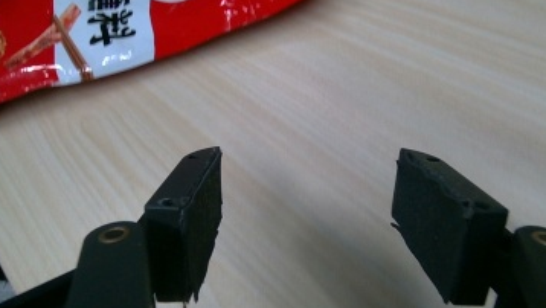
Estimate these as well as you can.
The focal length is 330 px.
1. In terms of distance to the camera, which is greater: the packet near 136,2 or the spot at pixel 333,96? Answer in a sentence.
Of the packet near 136,2 and the spot at pixel 333,96, the more remote from the camera is the packet near 136,2.
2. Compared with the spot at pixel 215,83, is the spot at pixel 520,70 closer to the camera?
Yes
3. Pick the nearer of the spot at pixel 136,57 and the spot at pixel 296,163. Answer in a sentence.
When the spot at pixel 136,57 and the spot at pixel 296,163 are compared by distance to the camera, the closer is the spot at pixel 296,163.
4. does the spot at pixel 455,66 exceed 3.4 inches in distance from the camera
Yes
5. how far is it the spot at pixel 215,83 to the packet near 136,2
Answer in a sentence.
The real-world distance between the spot at pixel 215,83 and the packet near 136,2 is approximately 3.1 inches.
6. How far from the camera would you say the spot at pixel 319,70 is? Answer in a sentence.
The camera depth at the spot at pixel 319,70 is 6.3 inches.
